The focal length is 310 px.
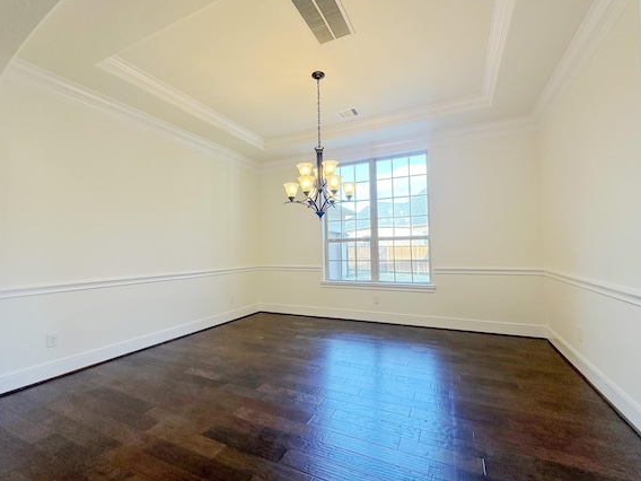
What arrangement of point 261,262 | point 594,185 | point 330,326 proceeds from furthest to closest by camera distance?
point 261,262 → point 330,326 → point 594,185

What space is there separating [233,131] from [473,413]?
13.2ft

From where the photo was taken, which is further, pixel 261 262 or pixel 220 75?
pixel 261 262

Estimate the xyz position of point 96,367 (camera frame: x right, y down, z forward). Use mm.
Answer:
(-2170, 1228, 2966)

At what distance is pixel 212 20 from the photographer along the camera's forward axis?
90.0 inches

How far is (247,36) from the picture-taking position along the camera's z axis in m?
2.45

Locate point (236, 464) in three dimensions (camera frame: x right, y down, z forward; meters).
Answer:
(-0.45, 1.19, 1.64)

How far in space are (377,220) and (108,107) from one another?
367cm

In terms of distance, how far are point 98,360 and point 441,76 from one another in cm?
446

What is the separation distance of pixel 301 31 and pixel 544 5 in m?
1.67

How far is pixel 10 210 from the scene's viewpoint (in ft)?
8.20

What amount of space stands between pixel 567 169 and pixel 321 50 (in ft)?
8.28

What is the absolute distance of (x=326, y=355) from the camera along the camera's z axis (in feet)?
10.7

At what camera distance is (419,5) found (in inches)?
85.9

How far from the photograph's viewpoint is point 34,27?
177cm

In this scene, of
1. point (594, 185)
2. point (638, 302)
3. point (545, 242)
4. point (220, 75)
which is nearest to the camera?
point (638, 302)

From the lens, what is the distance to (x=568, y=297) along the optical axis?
3024 mm

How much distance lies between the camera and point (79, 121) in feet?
9.78

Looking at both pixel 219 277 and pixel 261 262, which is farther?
pixel 261 262

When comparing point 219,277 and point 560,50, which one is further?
point 219,277

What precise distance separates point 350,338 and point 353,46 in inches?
123

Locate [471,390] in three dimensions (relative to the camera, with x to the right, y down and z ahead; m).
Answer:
(1.18, 1.17, 2.42)

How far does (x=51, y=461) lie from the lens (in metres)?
1.68
